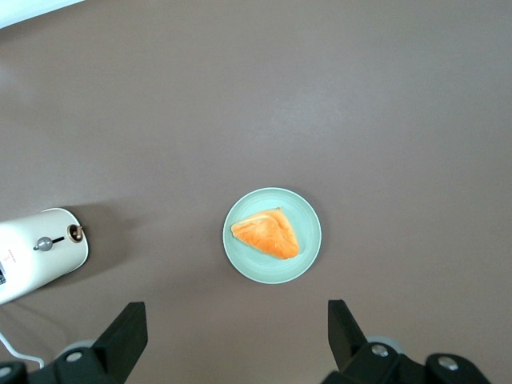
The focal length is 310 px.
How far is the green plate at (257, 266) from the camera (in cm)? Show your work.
Physical span ~ 19.7 cm
Edge pixels: (238, 201), (306, 269)
Span in the image = sqrt((306 - 238)**2 + (269 - 201)**2) = 96 px
Distance from the camera = focal length * physical span / span in the image = 310 * 19.7 / 96 = 63.6 cm
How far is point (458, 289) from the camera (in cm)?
64.9
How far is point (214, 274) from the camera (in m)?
0.66
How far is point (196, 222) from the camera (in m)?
0.65
